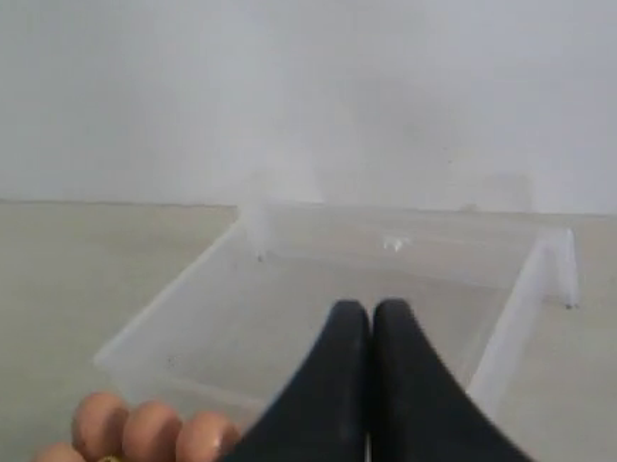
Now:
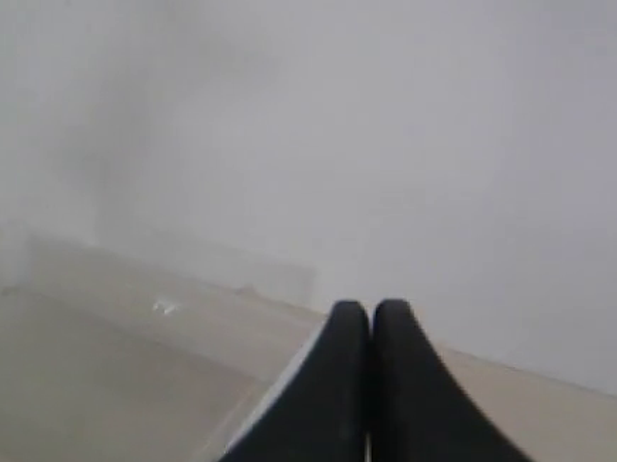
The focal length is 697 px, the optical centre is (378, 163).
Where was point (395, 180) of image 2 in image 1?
[586, 59]
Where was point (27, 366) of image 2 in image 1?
[294, 319]
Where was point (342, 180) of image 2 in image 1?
[529, 75]
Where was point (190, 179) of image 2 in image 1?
[382, 118]
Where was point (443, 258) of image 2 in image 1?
out of view
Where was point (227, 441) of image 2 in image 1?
[486, 352]
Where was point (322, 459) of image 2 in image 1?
on the gripper
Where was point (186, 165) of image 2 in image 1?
[374, 105]
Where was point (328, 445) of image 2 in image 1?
on the gripper
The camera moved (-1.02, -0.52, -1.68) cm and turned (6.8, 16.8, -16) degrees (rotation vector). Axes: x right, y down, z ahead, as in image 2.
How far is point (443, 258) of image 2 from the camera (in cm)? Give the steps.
In image 1: out of view, so can't triangulate
Estimated depth ≈ 68.1 cm
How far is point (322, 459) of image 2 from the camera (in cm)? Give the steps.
In image 1: it moves with the camera, so can't triangulate
Estimated depth ≈ 7.2 cm
